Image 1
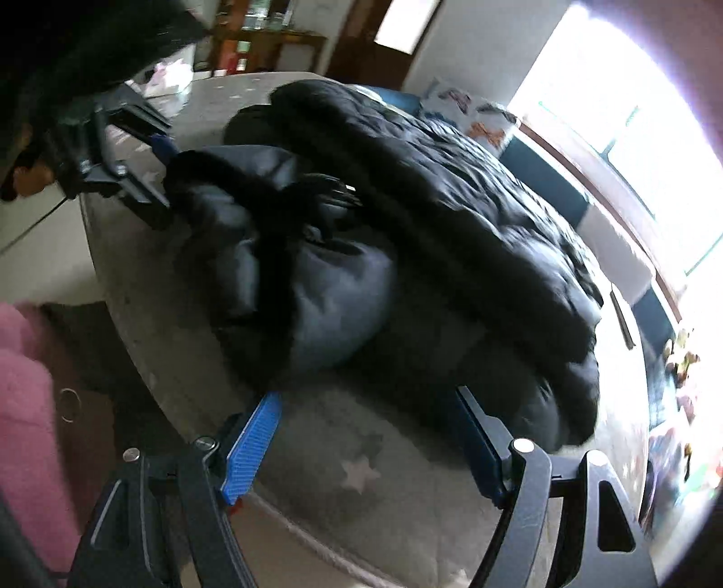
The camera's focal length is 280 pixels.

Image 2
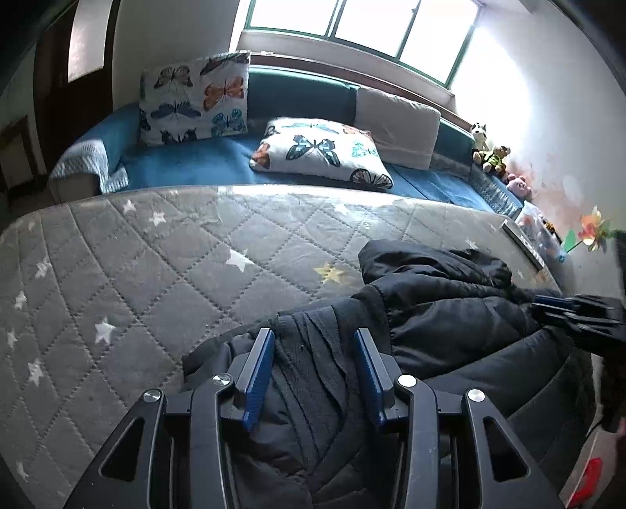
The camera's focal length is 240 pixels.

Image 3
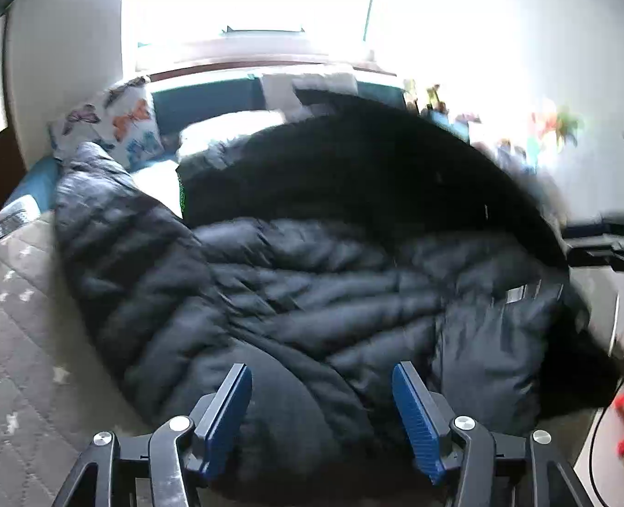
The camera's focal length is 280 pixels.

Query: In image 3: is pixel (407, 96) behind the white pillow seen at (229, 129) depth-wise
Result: yes
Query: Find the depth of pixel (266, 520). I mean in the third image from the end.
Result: 9.5 centimeters
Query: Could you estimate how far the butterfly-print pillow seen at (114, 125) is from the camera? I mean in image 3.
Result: 104.2 centimeters
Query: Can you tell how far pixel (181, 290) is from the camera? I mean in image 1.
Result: 14.4 centimeters
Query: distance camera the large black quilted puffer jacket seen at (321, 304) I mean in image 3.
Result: 18.8 centimeters
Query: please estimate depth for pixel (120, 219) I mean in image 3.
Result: 19.6 centimeters
